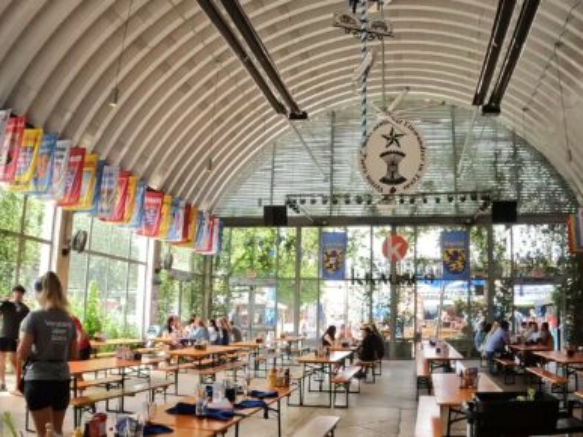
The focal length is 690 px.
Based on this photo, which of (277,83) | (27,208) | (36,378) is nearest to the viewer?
(36,378)

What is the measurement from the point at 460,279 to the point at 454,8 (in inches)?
358

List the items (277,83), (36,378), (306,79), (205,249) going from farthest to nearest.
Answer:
(205,249) → (306,79) → (277,83) → (36,378)

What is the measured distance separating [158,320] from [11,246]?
298 inches

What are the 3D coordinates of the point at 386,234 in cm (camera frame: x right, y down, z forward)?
(319, 53, 2290)

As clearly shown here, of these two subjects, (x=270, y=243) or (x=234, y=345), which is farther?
(x=270, y=243)

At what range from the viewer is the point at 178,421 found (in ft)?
15.8

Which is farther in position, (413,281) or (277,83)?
(413,281)

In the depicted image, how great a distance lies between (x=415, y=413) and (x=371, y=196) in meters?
12.0

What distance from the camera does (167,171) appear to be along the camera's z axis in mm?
19223

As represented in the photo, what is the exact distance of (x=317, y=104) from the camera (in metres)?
20.6

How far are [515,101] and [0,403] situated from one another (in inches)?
601

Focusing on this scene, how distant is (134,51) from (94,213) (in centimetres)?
359

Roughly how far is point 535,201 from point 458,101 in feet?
13.8

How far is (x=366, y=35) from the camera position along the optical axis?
704 cm

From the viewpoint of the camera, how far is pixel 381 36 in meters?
7.16

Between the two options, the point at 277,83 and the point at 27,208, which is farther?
the point at 27,208

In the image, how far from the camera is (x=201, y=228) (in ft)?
71.2

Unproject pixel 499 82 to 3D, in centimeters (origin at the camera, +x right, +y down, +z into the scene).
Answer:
(350, -229, 1136)

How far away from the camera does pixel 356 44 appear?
17.6 metres

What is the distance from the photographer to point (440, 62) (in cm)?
1823

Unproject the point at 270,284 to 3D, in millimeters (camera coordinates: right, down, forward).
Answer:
(-709, 2241, 23530)

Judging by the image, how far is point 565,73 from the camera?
1583 centimetres
